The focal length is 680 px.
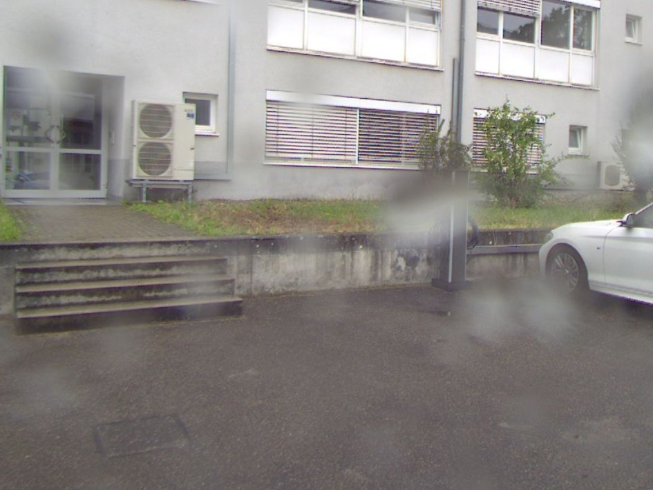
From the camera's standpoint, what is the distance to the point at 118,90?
488 inches

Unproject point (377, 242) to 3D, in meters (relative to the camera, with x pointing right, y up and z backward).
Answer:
(0.64, 0.03, -8.48)

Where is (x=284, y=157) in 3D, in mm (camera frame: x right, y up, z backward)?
(-844, 1721, -13900)

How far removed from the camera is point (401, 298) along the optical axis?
27.3 feet

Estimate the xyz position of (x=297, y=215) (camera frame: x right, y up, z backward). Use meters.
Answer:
(-0.41, 0.41, -9.92)

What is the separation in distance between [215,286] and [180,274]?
1.23 feet

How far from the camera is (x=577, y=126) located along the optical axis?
1765 centimetres

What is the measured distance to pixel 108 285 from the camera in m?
6.59

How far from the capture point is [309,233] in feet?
26.7

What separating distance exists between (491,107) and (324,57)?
3670 mm

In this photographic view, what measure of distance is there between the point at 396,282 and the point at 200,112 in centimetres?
606

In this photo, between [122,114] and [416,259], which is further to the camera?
[122,114]

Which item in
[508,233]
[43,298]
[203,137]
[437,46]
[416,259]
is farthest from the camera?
[437,46]

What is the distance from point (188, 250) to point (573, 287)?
14.6 ft

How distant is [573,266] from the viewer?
7951 millimetres

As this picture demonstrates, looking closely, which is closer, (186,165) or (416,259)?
(416,259)

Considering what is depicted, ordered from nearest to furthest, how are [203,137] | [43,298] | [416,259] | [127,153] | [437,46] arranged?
1. [43,298]
2. [416,259]
3. [127,153]
4. [203,137]
5. [437,46]

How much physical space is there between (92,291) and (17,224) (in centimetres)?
162

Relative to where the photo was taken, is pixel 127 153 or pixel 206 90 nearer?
pixel 127 153

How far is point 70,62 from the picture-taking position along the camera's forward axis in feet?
38.6

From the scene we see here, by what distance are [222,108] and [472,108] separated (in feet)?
20.1

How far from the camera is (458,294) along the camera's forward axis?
8350 millimetres

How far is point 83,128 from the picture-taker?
16867 mm
